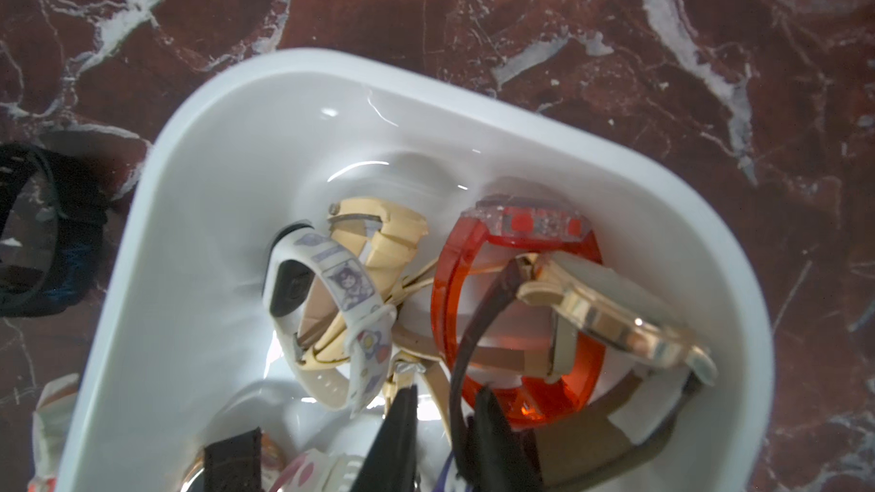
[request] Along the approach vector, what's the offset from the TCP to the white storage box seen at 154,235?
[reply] 2.1 cm
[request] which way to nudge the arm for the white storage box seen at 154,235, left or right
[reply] left
